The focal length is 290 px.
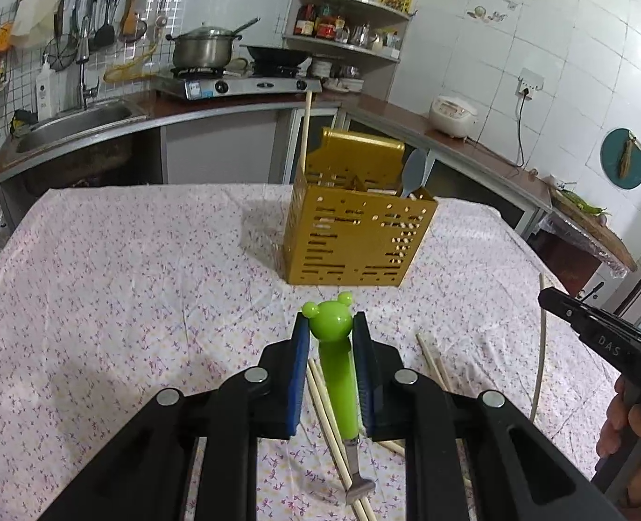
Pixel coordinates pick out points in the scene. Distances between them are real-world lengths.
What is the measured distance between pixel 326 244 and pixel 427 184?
107.2 centimetres

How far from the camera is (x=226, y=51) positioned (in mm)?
867

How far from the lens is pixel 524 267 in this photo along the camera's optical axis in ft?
1.623

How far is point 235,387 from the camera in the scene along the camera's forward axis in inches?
2.86

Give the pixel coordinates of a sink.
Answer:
[78, 125]

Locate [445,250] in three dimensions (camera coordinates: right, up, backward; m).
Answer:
(0.215, 0.017, -0.466)

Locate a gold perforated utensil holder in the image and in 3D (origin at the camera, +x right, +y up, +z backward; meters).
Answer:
(357, 229), at (0.039, 0.033, -0.302)

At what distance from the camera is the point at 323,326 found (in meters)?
0.116

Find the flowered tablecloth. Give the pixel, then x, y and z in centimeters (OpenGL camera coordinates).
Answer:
[120, 280], at (-23.2, -2.4, -27.5)

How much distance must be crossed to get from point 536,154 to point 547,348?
4.691 ft

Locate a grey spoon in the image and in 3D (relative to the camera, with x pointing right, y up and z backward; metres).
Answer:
[417,172], at (0.118, 0.108, -0.328)

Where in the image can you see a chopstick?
[304,130]

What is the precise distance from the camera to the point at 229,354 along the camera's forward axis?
0.253m

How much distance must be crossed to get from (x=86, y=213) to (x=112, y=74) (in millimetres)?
990

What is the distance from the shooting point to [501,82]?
1154 millimetres

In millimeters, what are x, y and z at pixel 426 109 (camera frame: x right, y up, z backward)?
(658, 943, -1539)

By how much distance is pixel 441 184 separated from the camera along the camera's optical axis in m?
1.178

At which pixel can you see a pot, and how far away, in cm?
(202, 50), 79.7 cm

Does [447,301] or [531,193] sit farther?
[531,193]

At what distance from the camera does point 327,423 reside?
0.736ft

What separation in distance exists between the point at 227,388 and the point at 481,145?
1.739 meters

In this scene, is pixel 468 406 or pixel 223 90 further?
pixel 223 90
